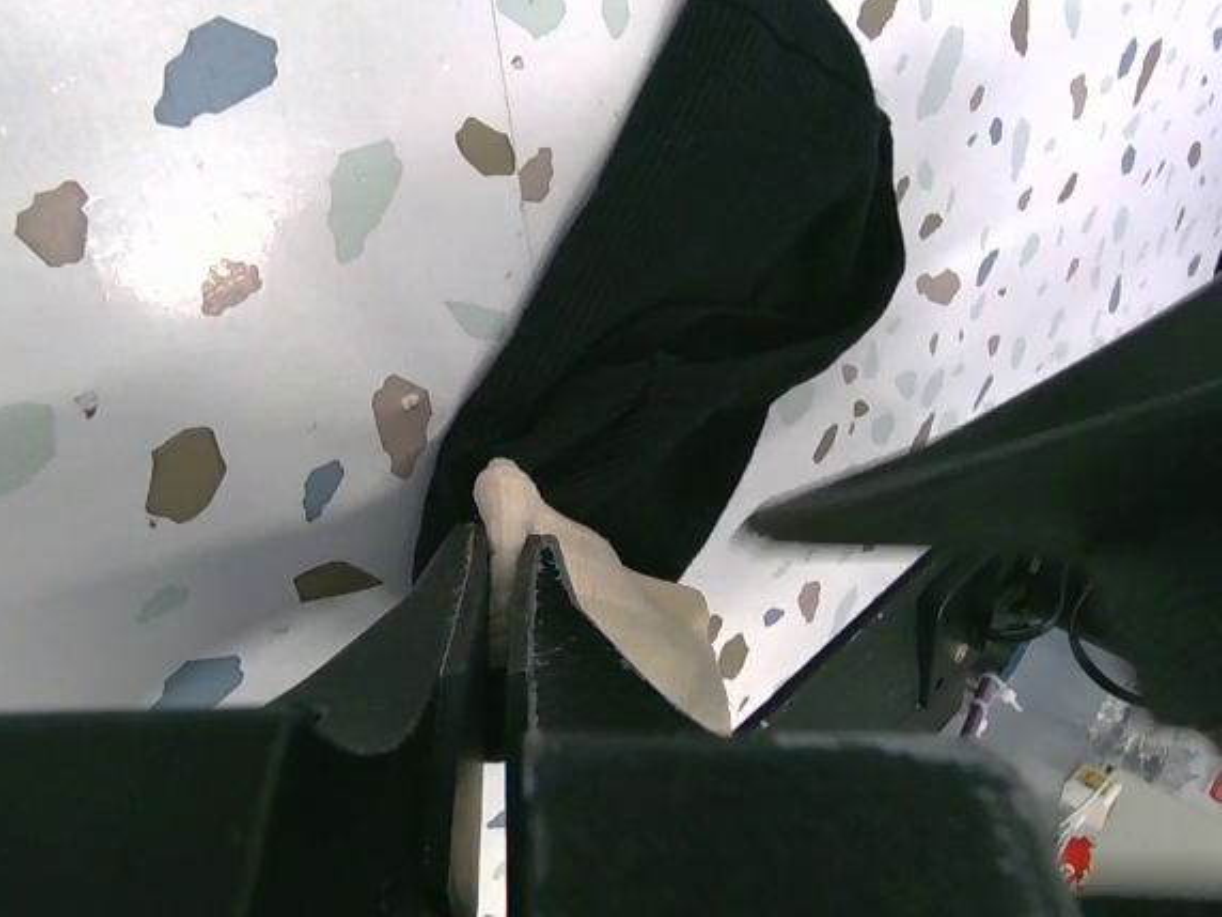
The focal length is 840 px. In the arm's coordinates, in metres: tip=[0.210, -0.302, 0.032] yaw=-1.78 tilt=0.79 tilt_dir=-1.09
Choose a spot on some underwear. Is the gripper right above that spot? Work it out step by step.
Underwear: pixel (710, 300)
Where the gripper would land: (445, 506)
Error right in the image: about 0.066 m
Error up in the image: about 0.032 m
Image right, in the arm's axes = (cos(yaw), sin(yaw)) = (cos(-1.78), sin(-1.78)) = (-0.208, -0.978)
Image up, in the arm's axes = (-sin(yaw), cos(yaw)) = (0.978, -0.208)
Move = error right * image right + error up * image up = 0.066 * (-0.208, -0.978) + 0.032 * (0.978, -0.208) = (0.018, -0.071) m
New position = tip + move = (0.210, -0.302) + (0.018, -0.071) = (0.228, -0.373) m
Length of the move = sqrt(0.018^2 + (-0.071)^2) = 0.073 m
Lined up (within 0.02 m)? 0.073 >= 0.02, so no
